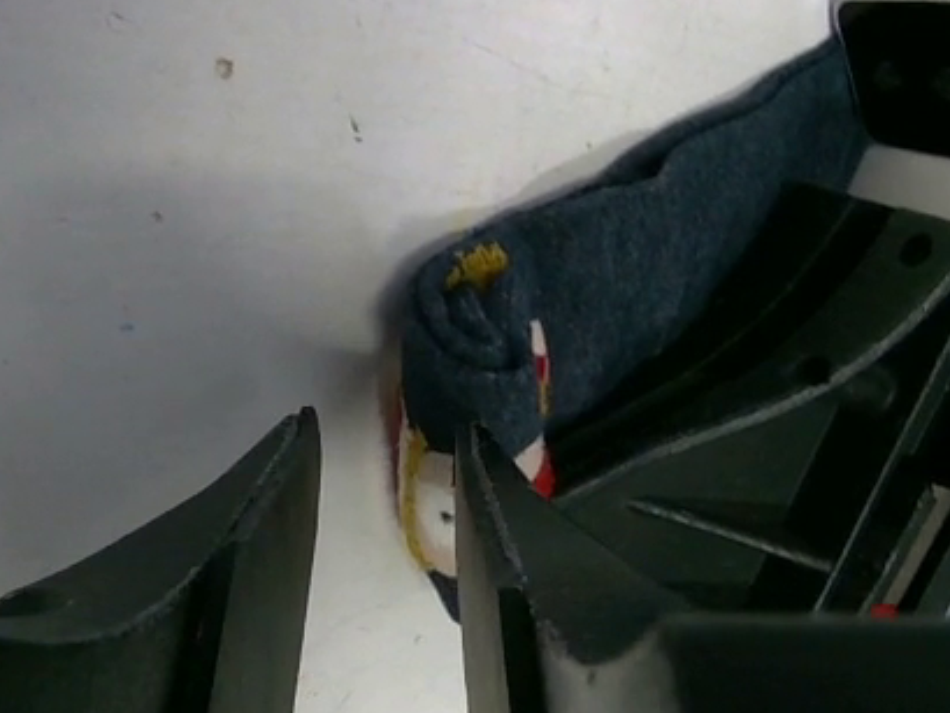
tcp to the navy sock at (658, 233) along the approach axis, how far
Report lengths in millimeters. -> Looks like 59 millimetres.
Relative to the TCP, is the navy sock at (658, 233) off to the right? (Y/N) -> Y
